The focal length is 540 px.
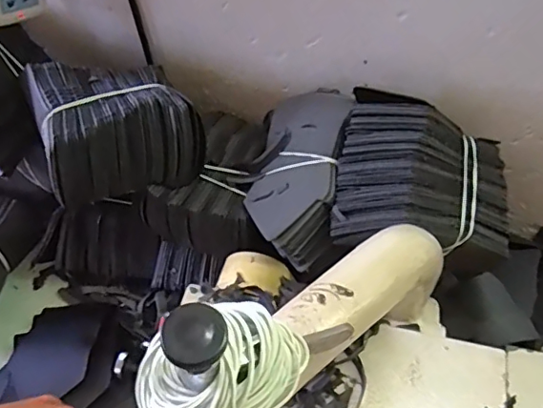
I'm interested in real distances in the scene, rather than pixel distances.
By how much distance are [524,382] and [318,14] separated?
1.081ft

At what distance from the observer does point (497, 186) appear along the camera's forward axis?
0.45 m

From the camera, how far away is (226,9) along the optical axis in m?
0.48

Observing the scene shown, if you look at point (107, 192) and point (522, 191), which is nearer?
point (107, 192)

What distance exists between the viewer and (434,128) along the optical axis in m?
0.42

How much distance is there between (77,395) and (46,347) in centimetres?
6.7

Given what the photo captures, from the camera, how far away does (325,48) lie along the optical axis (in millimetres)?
479

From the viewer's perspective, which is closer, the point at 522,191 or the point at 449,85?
the point at 449,85

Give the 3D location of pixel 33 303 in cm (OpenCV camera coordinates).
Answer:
(-26.0, 10.9, 57.5)

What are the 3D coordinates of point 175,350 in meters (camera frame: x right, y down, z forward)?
(-0.033, 0.050, 0.180)

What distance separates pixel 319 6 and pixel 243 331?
0.32 metres

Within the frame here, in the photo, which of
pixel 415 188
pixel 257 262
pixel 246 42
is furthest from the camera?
pixel 246 42

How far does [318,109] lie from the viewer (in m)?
0.47

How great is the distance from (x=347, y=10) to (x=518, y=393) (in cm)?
32.1

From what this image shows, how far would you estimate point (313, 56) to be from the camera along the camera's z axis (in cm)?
49.0

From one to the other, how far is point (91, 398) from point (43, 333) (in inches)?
3.88

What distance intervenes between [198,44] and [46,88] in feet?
0.49

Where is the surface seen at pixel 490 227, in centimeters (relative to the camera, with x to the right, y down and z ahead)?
(17.3, 1.9, 42.9)

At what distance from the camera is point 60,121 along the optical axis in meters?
0.44

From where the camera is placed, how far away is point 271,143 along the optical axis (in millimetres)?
478

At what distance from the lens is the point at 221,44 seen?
511mm

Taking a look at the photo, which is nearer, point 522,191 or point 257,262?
point 257,262

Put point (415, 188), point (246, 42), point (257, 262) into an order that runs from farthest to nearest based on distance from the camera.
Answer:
point (246, 42) > point (257, 262) > point (415, 188)
